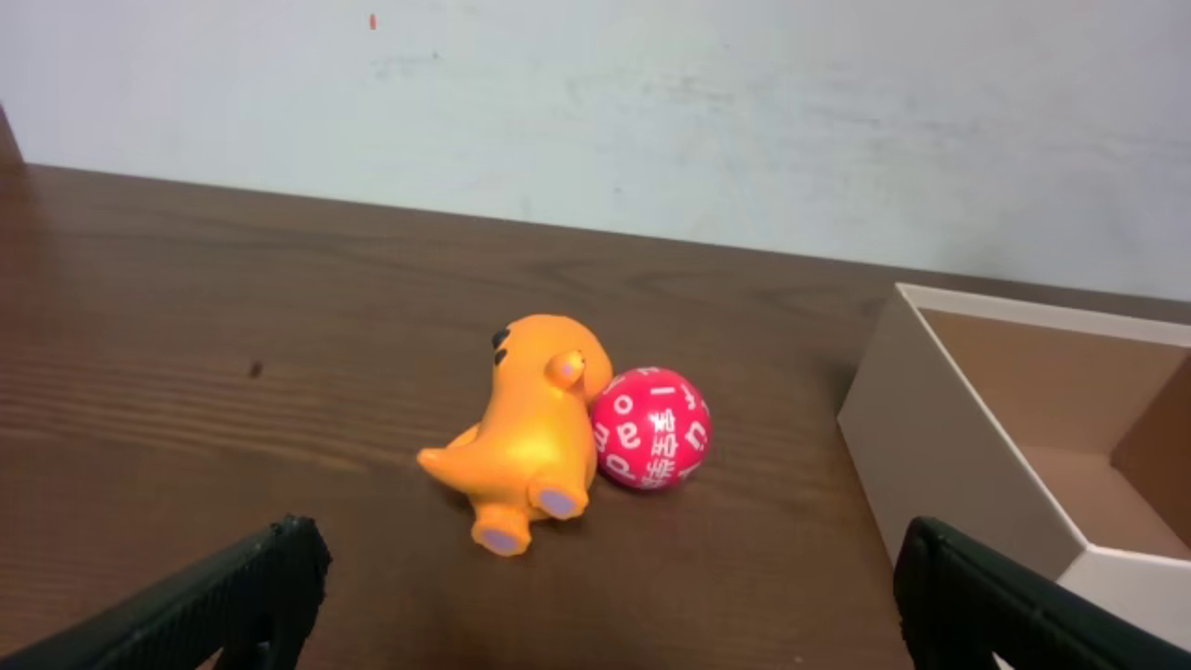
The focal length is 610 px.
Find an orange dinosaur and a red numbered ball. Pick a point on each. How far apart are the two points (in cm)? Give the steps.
Orange dinosaur: pixel (518, 462), depth: about 25.3 cm
Red numbered ball: pixel (652, 415), depth: about 29.2 cm
Gap across the image: about 6.1 cm
Depth gap = 29.2 - 25.3 = 3.9 cm
Straight-line distance = sqrt(gap across the image^2 + depth gap^2) = sqrt(6.1^2 + 3.9^2) = 7.2 cm
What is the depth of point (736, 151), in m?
0.566
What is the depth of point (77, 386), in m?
0.342
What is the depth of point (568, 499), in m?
0.255
